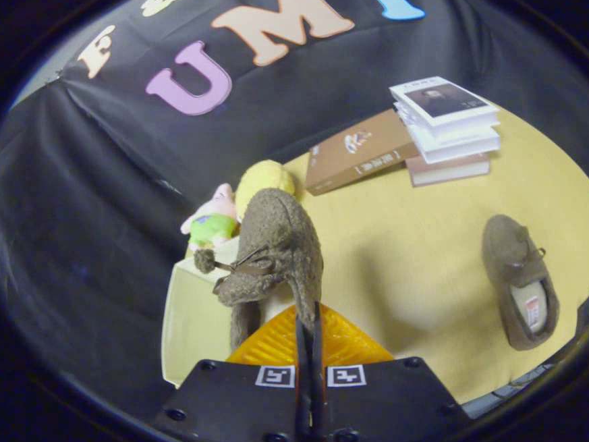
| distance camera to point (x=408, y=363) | 6.1 cm. |
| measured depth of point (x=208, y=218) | 55.4 cm. |
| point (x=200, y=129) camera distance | 72.3 cm. |
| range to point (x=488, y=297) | 19.4 cm. |
